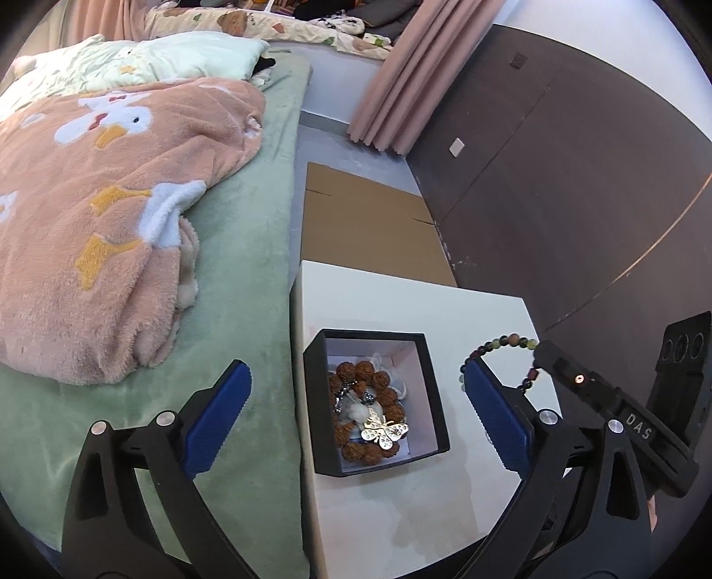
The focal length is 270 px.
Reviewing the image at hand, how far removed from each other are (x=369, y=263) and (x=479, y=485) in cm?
86.2

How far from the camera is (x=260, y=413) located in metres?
0.213

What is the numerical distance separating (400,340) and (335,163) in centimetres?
132.8

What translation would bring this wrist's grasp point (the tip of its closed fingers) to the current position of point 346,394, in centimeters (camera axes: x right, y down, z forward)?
(-0.8, 6.1, 9.6)

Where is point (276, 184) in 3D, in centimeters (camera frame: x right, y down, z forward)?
(-12.6, -15.9, 40.0)

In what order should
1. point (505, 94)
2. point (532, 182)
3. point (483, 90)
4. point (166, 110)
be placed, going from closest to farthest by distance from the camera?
point (166, 110), point (532, 182), point (505, 94), point (483, 90)

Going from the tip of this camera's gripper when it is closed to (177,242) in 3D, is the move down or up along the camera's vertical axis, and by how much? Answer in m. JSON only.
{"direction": "up", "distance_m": 0.075}

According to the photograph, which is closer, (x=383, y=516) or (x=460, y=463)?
(x=383, y=516)

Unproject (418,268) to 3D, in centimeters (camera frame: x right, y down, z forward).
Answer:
(26.4, -6.9, 113.2)

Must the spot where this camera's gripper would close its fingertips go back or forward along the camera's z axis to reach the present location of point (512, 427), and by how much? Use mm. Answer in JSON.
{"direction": "back", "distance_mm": 63}

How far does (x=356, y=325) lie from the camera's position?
11.97 inches

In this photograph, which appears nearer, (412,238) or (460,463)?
(460,463)

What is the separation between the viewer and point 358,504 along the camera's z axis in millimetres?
189

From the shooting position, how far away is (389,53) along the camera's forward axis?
1106 mm

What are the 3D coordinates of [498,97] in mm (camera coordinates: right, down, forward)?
(694, -914, 967)

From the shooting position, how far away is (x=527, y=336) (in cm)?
43.1

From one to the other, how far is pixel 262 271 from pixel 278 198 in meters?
0.144

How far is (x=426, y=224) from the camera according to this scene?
1.366 m

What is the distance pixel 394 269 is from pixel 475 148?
2.459 feet

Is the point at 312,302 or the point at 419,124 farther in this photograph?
the point at 419,124

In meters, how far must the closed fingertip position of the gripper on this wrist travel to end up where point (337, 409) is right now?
0.110

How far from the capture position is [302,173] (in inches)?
47.28

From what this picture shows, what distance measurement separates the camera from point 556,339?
0.687 m

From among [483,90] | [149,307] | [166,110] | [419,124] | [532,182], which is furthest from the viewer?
[419,124]

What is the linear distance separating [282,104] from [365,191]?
76.3cm

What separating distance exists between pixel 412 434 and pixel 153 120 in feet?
1.607

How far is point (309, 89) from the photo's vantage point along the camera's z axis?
1.308 metres
